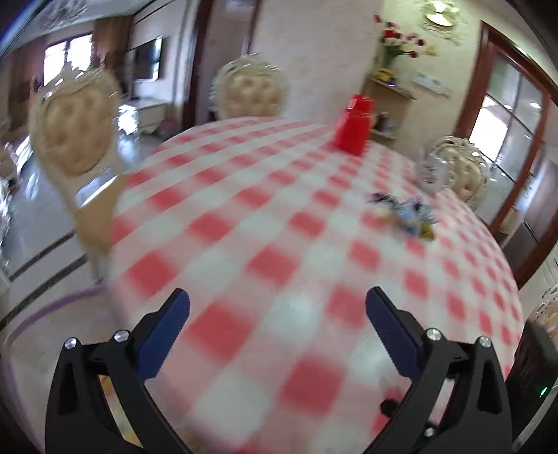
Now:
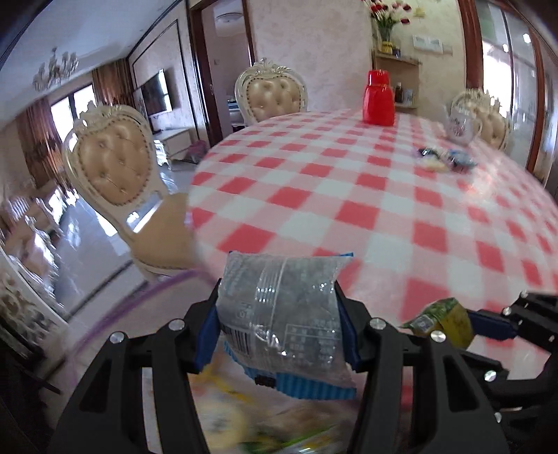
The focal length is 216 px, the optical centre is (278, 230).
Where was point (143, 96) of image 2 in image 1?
[135, 58]
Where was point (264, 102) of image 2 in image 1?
[241, 97]
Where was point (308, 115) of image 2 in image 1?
[278, 123]
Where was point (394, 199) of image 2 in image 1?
[322, 253]
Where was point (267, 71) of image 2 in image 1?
[255, 67]
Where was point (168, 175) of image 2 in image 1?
[133, 147]
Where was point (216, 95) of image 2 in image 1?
[201, 76]
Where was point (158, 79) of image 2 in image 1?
[154, 45]
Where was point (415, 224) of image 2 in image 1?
[334, 288]
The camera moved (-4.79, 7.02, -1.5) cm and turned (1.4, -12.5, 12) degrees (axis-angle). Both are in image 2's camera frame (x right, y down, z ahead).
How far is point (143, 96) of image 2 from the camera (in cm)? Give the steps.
Same point in image 1: (135, 58)
Lens distortion: too large to triangulate
Depth by eye ≈ 297.2 cm
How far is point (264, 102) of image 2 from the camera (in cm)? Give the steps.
Same point in image 1: (241, 97)
Lens distortion: too large to triangulate
Depth by eye ≈ 121.6 cm
